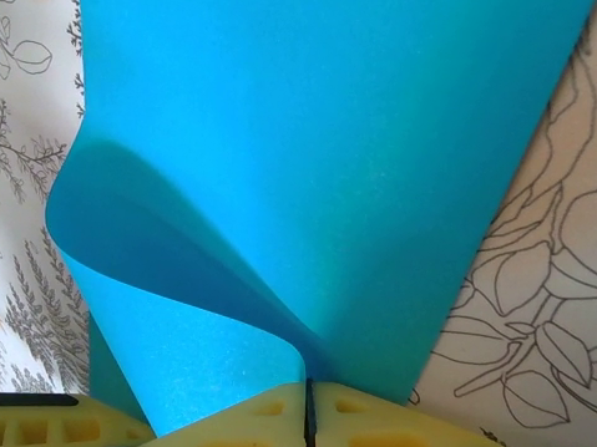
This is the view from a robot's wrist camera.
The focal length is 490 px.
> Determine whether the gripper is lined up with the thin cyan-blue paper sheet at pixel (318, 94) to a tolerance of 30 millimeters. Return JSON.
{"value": false}
